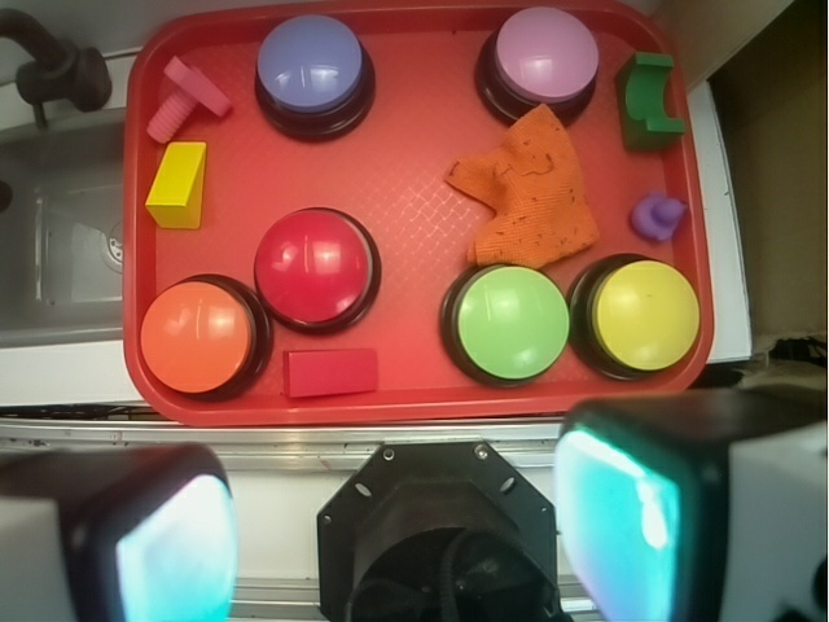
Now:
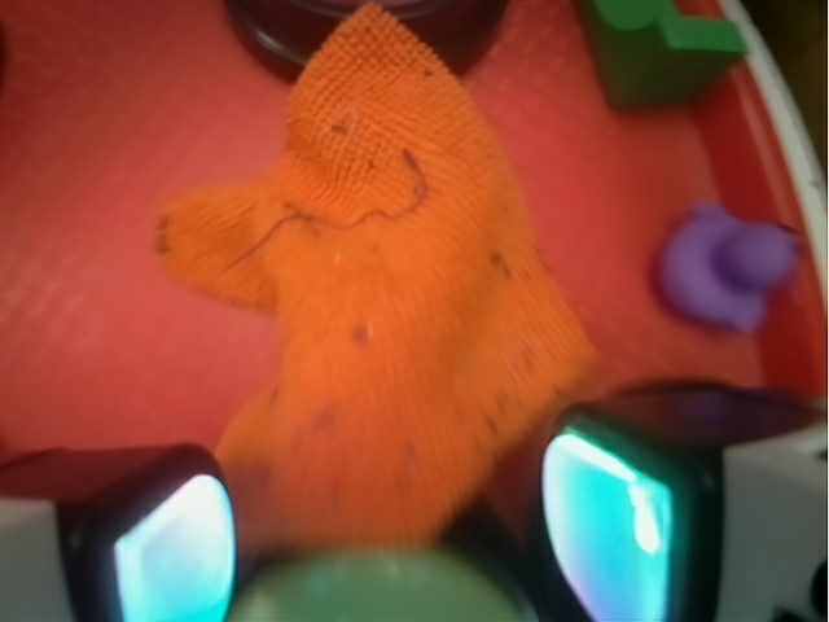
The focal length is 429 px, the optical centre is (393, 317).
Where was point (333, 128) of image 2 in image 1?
[523, 143]
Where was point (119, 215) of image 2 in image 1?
[430, 160]
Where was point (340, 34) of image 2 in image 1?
[531, 112]
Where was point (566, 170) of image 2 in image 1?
[601, 170]
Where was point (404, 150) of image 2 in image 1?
[546, 154]
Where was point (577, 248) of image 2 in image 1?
[600, 201]
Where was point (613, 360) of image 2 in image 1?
[607, 246]
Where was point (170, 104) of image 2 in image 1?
[452, 120]
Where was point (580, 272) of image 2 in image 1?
[600, 210]
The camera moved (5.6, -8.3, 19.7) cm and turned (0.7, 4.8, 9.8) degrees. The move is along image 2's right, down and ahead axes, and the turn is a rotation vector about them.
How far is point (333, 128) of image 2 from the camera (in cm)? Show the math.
Match in image 1: (523, 143)
Lens distortion: small
Corrected for the turn = (523, 143) rotated by (-0.7, -4.8, -9.8) degrees = (454, 136)
Parallax in x = 454 - 333 = 121 px
Pixels from centre = 454 - 393 = 61 px
Depth = (focal length · move right - pixels from centre · move ahead) / parallax = (429 · 5.6 - 61 · 19.7) / 121 = (2402.4 - 1201.7) / 121 = 1200.7 / 121 = 9.9 cm
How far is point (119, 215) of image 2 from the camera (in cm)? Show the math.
Match in image 1: (430, 160)
Lens distortion: too large to triangulate
Depth by eye ≈ 11.3 cm
